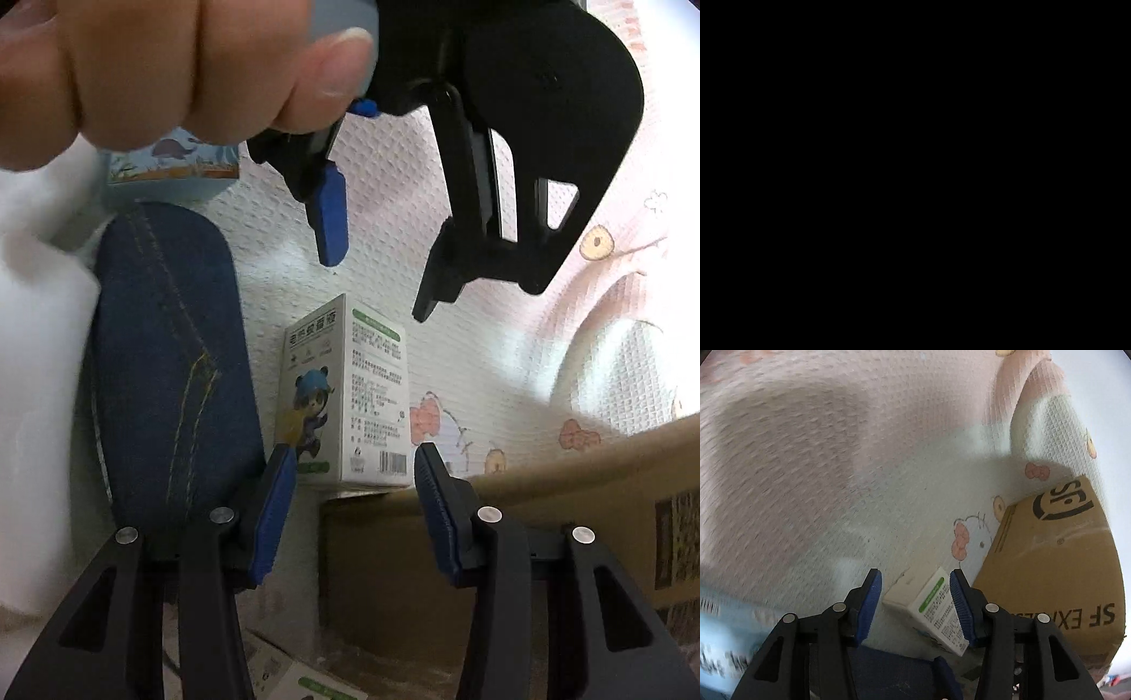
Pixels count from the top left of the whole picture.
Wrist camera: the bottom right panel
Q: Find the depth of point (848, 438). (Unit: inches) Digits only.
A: 4.3
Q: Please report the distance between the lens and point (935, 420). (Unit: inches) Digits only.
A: 7.0
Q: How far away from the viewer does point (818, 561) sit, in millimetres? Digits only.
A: 122
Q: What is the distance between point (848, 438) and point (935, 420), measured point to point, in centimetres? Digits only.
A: 11.2
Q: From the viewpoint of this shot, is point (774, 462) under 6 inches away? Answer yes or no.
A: yes
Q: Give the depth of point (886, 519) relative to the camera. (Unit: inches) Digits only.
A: 6.6
